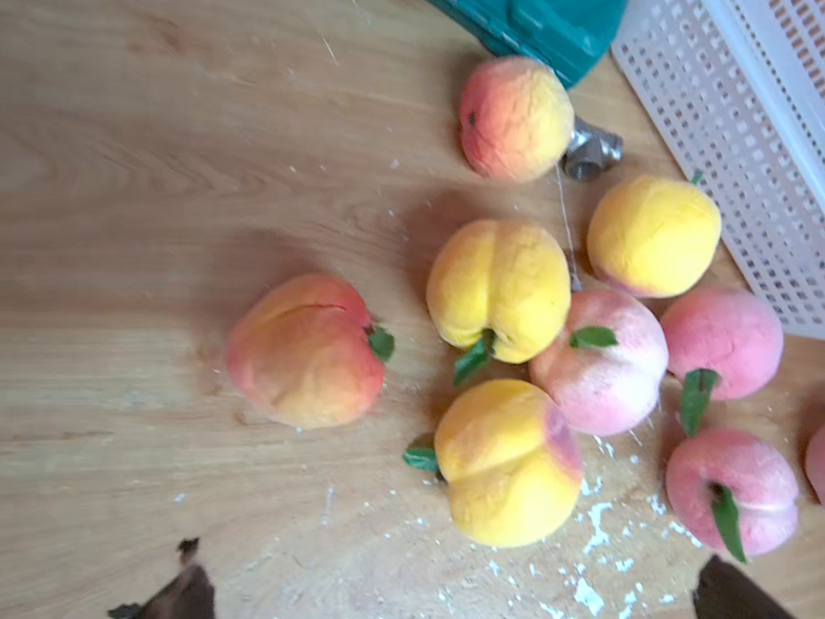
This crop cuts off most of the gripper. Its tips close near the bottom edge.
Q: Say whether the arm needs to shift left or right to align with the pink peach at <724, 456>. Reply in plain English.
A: Right, judging by the image.
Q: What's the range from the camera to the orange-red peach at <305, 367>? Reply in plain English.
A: I'd say 203 mm.
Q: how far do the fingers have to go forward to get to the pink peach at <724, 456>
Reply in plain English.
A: I'd say 163 mm.
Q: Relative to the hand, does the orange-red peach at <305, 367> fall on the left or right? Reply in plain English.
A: Easy: left.
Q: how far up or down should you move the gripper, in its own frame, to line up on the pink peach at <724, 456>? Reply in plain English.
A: It's 112 mm down in the gripper's frame.
